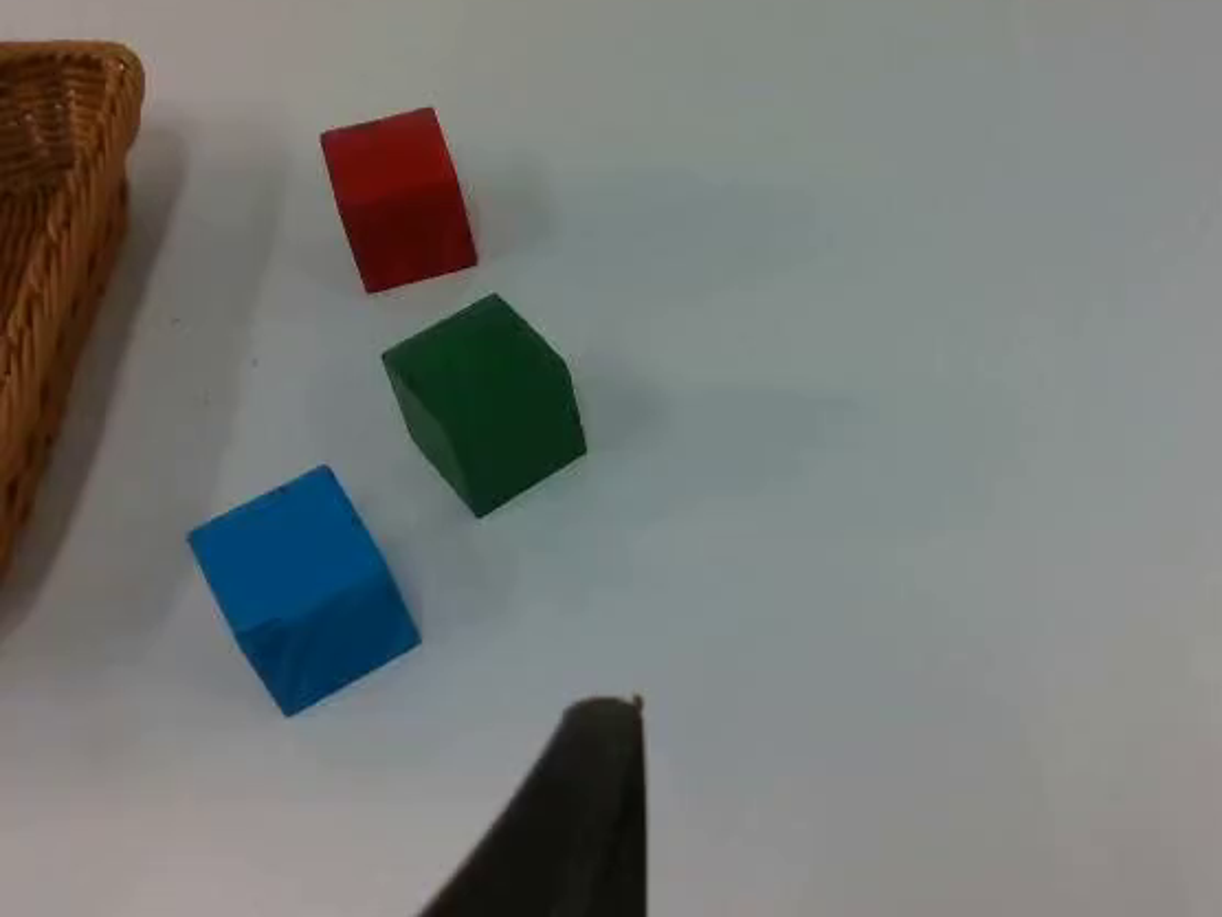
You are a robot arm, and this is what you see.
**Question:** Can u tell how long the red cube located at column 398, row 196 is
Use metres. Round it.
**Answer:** 0.07 metres.

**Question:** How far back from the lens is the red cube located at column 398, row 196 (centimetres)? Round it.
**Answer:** 54 centimetres.

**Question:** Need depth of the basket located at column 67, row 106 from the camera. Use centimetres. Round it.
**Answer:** 59 centimetres.

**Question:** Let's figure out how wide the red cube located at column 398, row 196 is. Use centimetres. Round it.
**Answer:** 5 centimetres.

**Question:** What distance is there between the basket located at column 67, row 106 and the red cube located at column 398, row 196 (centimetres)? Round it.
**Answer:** 17 centimetres.

